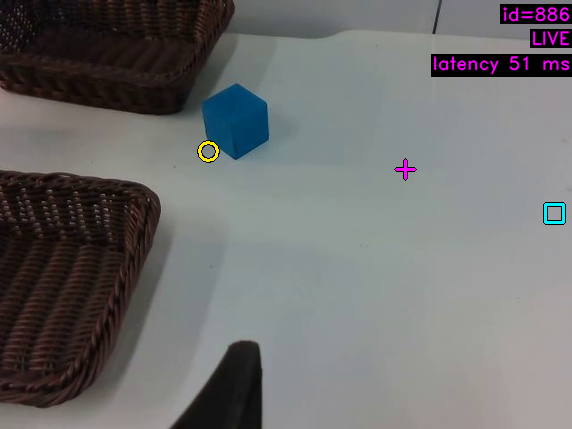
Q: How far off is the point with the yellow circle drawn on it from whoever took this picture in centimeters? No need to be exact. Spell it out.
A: fifty-eight centimetres
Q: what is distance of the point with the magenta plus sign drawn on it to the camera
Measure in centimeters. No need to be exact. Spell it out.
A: fifty-six centimetres
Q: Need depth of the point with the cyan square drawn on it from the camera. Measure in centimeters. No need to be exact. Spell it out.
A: fifty-two centimetres
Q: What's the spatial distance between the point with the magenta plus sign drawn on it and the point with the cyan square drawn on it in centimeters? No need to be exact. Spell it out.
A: fourteen centimetres
